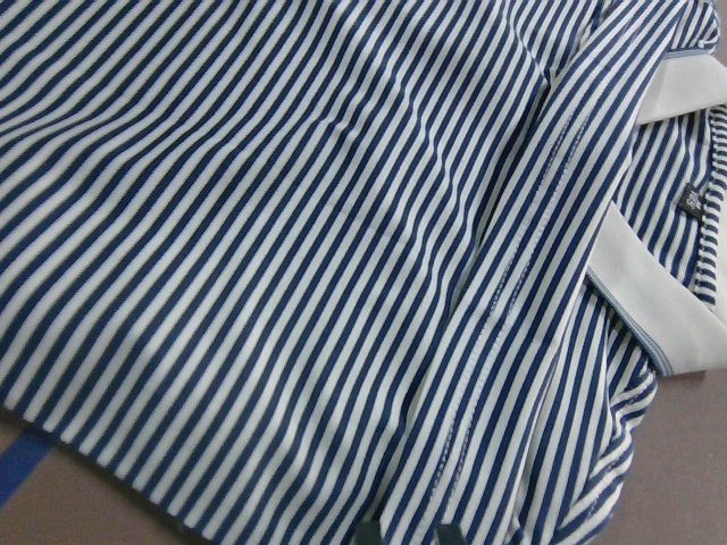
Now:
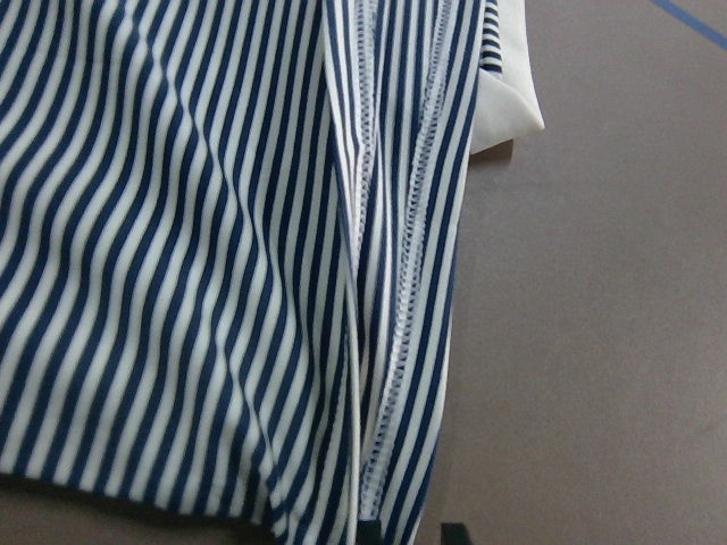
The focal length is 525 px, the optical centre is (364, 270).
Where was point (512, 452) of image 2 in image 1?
out of view
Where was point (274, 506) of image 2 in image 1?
out of view
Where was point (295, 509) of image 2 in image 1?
out of view
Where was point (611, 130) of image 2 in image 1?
out of view
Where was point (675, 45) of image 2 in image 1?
out of view
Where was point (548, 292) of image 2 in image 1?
out of view
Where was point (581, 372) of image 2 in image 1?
out of view
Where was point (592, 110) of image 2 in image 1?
out of view
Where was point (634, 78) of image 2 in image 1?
out of view
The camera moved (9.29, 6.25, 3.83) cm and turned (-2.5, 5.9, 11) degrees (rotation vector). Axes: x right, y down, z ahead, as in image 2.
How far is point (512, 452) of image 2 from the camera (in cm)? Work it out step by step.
In image 1: out of view, so can't triangulate
Depth: about 17.8 cm
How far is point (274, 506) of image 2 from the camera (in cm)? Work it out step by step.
In image 1: out of view, so can't triangulate
Depth: about 14.5 cm
